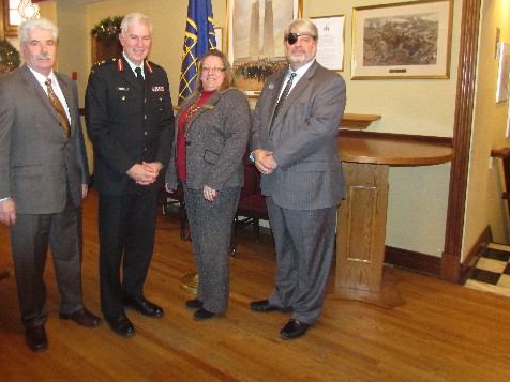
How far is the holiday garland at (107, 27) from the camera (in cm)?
529.3
